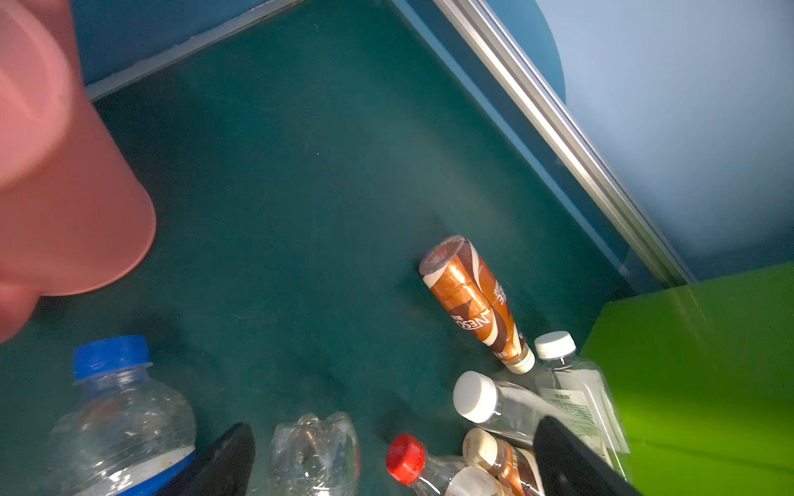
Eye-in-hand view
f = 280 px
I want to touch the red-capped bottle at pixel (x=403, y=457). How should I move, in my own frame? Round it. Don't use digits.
right one centimetre, down twelve centimetres, forward seven centimetres
